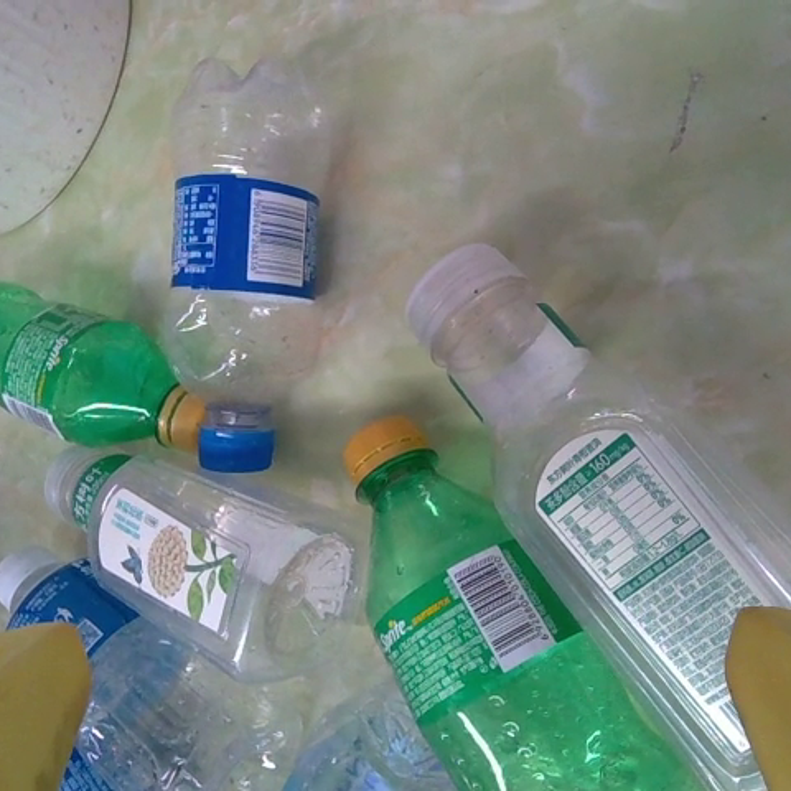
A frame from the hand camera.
If the arm's fingers were set just wide enough for the green bottle near (x=83, y=374), would they be too wide for the blue cap near (x=226, y=449)?
=> Yes.
Exchanging the green bottle near (x=83, y=374) with the white-capped bottle near (x=655, y=536), does the green bottle near (x=83, y=374) travel toward the image's left or right side?
=> Right.
From the camera's view, a person staring at the white-capped bottle near (x=655, y=536) hears 'look at the green bottle near (x=83, y=374)'. Which way do they turn, right or left?
=> Left.
If an editor dragged the two together until they overlapped, respecting occlusion by depth, which of the white-capped bottle near (x=655, y=536) or the blue cap near (x=226, y=449) would get covered?
=> The blue cap.
Which would more easily pass through a narrow gap, the blue cap near (x=226, y=449) or the green bottle near (x=83, y=374)?
=> The blue cap.
